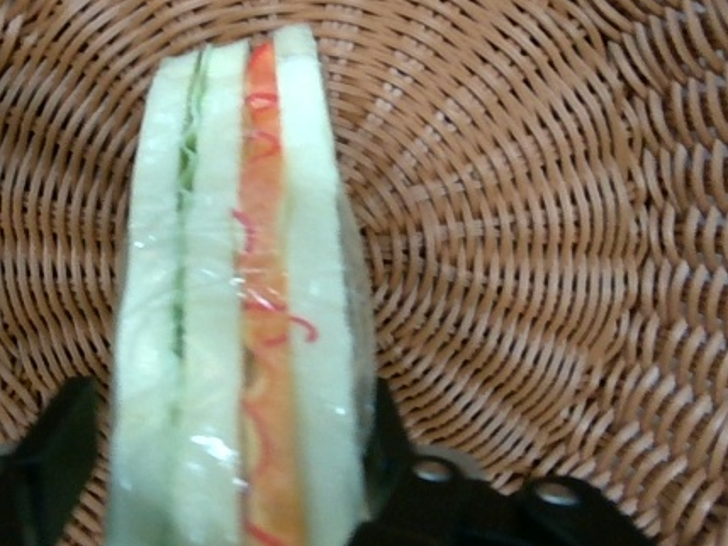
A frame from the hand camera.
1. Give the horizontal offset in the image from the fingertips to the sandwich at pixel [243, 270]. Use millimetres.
right 4mm
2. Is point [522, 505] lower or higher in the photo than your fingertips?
lower
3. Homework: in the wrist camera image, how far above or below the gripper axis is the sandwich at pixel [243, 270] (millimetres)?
up 39mm
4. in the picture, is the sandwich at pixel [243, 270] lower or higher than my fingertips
higher
